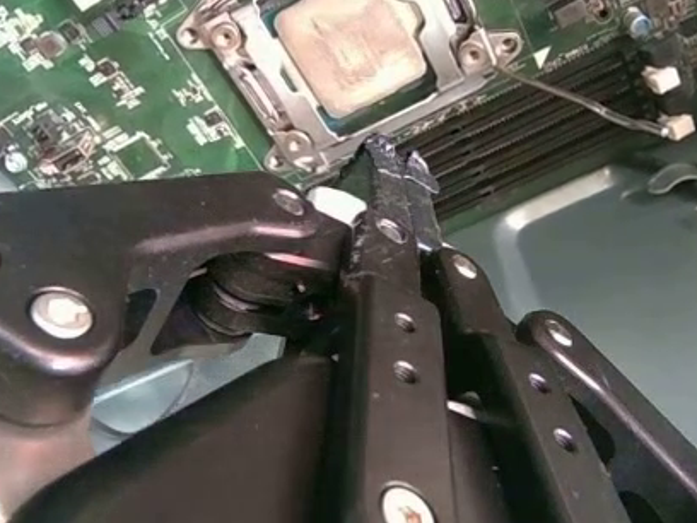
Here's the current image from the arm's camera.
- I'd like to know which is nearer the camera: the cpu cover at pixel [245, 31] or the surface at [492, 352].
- Of the cpu cover at pixel [245, 31] and the surface at [492, 352], the camera is closer to the surface at [492, 352].
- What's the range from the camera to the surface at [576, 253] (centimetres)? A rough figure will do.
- The surface at [576, 253] is at a depth of 24 cm.
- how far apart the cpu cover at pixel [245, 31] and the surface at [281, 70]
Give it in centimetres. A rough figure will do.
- distance from the cpu cover at pixel [245, 31] to the surface at [281, 70] is roughly 2 cm
